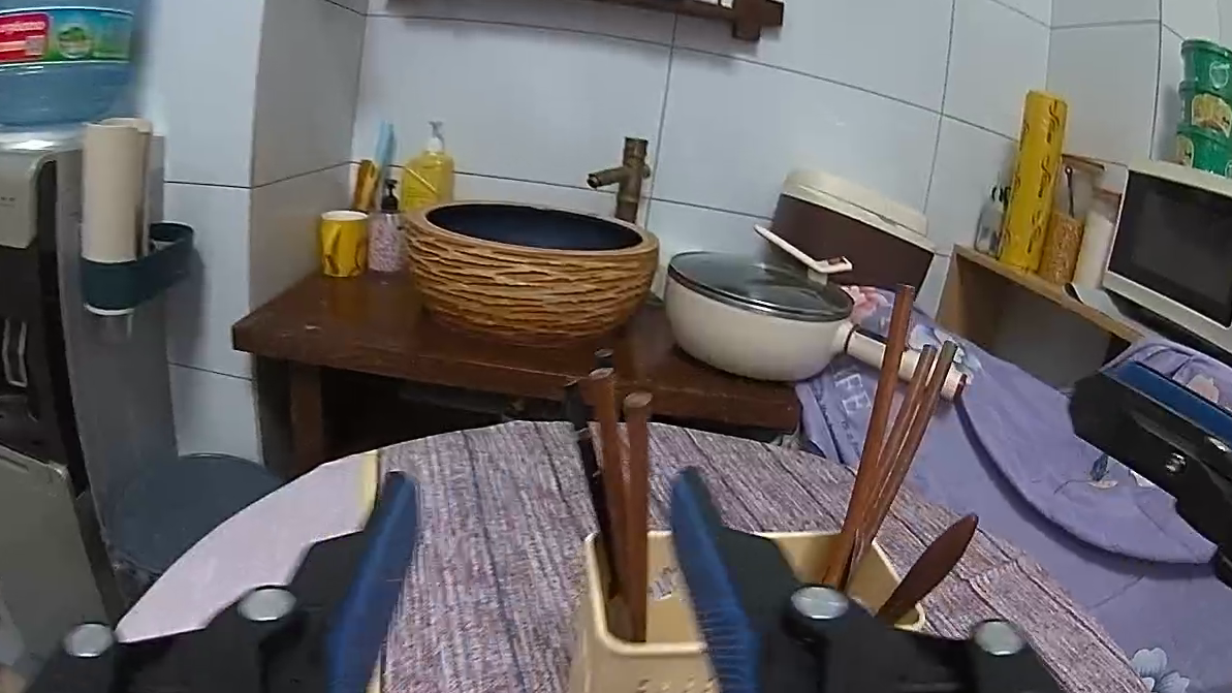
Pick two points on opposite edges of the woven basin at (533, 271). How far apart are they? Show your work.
Actual size ≈ 35.0 cm
Opposite edges: (406, 260), (650, 292)
Apparent size = √((650 − 406)² + (292 − 260)²) = 246 px
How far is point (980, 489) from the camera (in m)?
0.663
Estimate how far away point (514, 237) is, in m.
1.098
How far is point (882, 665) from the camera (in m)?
0.060
